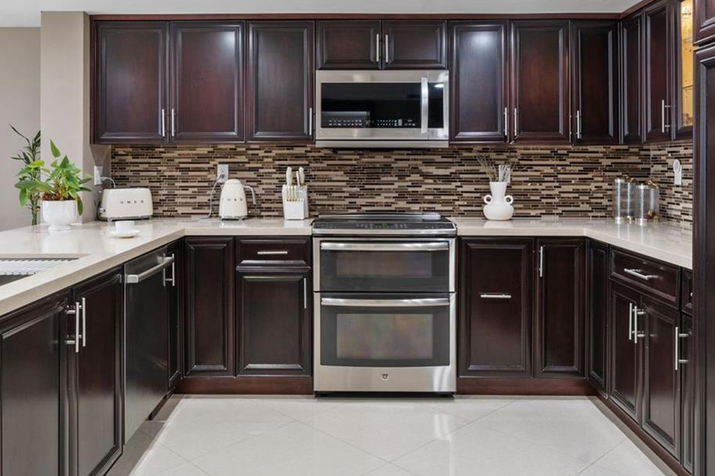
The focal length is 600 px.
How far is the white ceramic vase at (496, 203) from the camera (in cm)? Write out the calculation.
Edges: (498, 180), (498, 221)
True size ~ 25.7 cm
Size in pixels = 221 - 180 = 41 px
Depth = focal length * true size / size in pixels = 600 * 25.7 / 41 = 376.1 cm
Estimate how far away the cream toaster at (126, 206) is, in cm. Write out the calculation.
Edges: (100, 205), (152, 203)
True size ~ 32.6 cm
Size in pixels = sqrt((152 - 100)**2 + (205 - 203)**2) = 52 px
Depth = focal length * true size / size in pixels = 600 * 32.6 / 52 = 376.2 cm
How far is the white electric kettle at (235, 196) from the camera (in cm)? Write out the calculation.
Edges: (235, 178), (235, 220)
True size ~ 26.5 cm
Size in pixels = 220 - 178 = 42 px
Depth = focal length * true size / size in pixels = 600 * 26.5 / 42 = 378.6 cm
